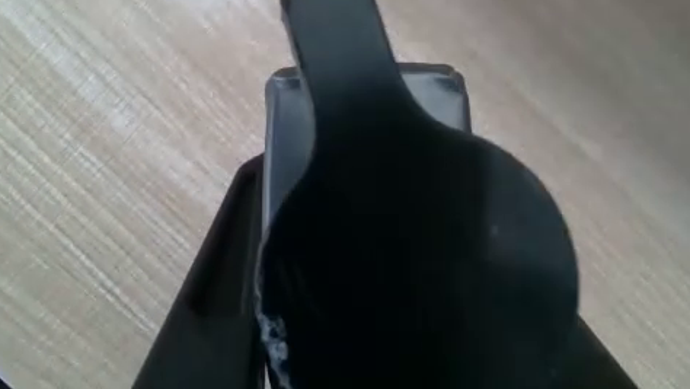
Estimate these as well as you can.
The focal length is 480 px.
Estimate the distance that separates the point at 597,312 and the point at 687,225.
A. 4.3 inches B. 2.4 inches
B.
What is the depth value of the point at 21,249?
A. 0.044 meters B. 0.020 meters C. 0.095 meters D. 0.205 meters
D.
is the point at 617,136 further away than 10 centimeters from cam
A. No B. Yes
B.
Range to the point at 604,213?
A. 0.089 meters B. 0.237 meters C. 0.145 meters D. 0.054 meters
B.
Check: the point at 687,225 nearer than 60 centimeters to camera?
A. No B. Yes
B.
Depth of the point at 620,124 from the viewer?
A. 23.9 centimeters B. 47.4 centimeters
A.
